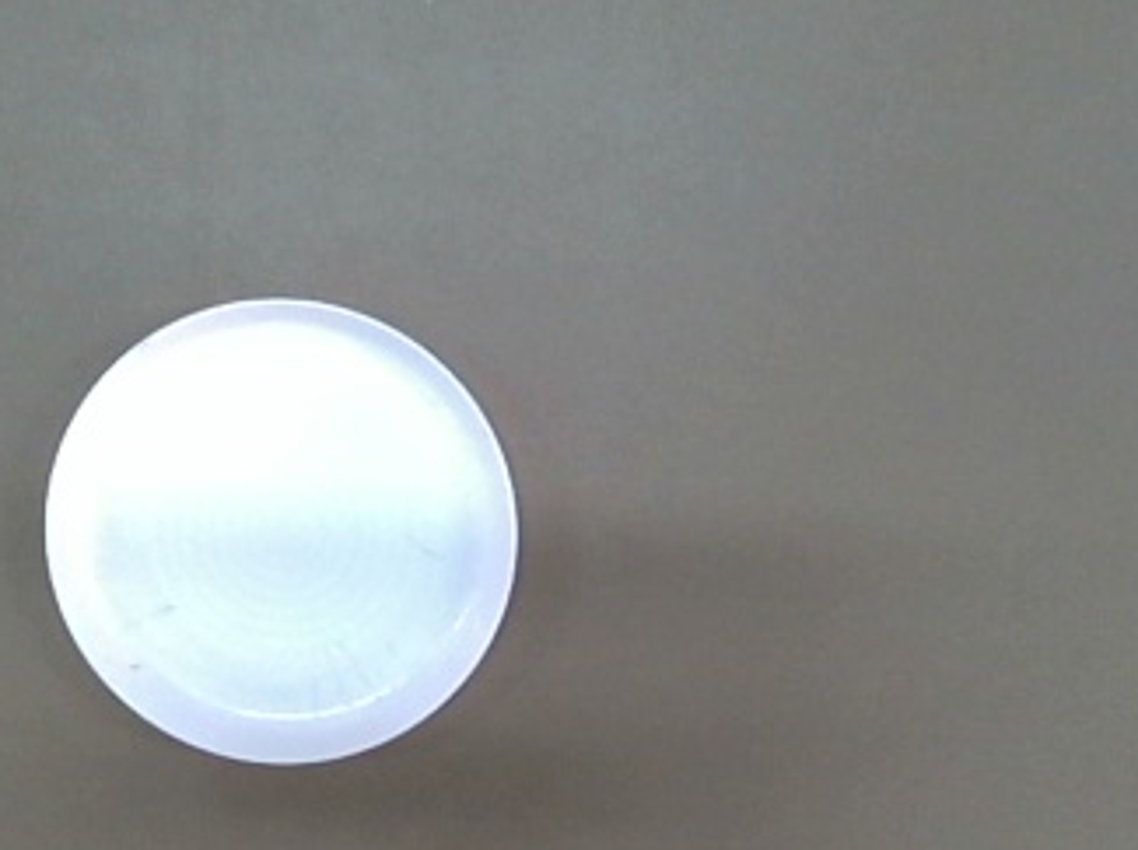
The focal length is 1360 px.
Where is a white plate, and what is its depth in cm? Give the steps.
Location: (278, 494)
Endpoints: (47, 531), (516, 531)
Span in the image = 516 - 47 = 469 px
Actual span ~ 18.6 cm
Depth = focal length * actual span / span in the image = 1360 * 18.6 / 469 = 53.9 cm
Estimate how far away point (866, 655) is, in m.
0.56
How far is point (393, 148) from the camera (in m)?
0.52
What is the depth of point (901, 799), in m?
0.57
